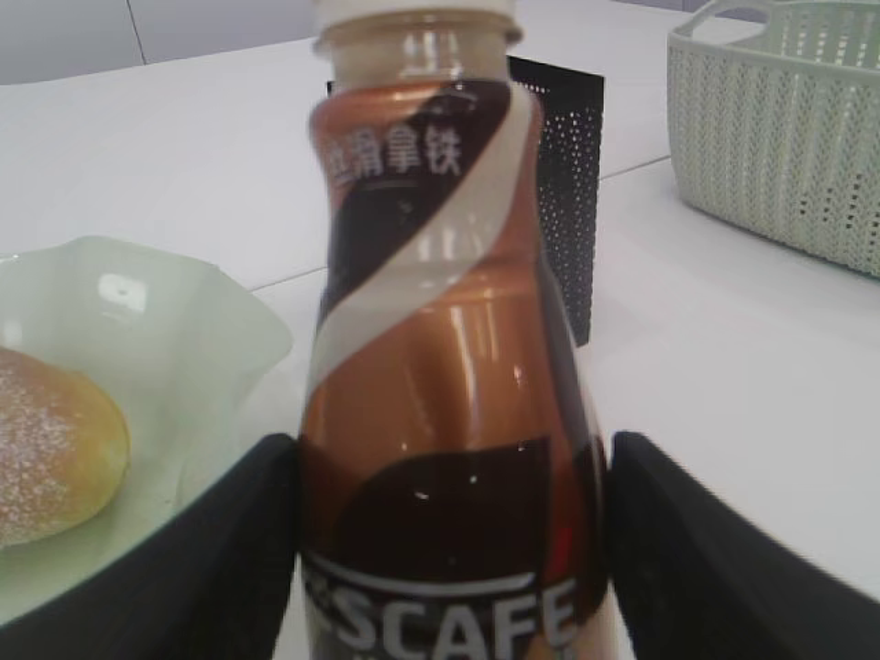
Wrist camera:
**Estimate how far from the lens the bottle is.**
92mm

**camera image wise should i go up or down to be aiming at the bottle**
up

